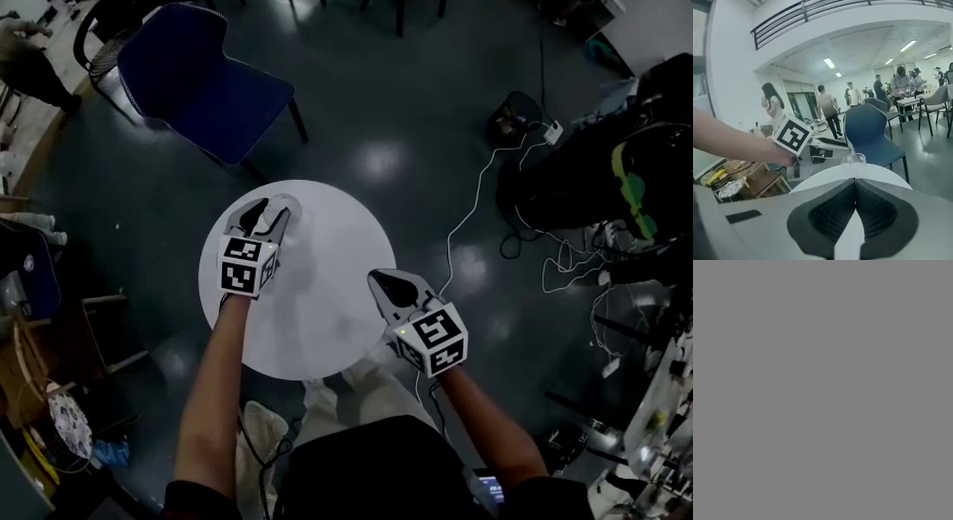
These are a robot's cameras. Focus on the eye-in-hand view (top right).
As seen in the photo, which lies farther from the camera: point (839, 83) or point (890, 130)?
Point (839, 83) is the more distant one.
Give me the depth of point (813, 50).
Around 3.09 m.
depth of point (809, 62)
Close to 3.96 m.
